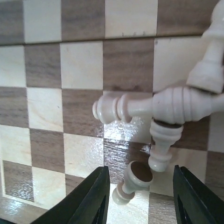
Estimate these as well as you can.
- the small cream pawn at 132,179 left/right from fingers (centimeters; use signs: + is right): -0.5
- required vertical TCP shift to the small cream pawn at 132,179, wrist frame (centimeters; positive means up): -0.2
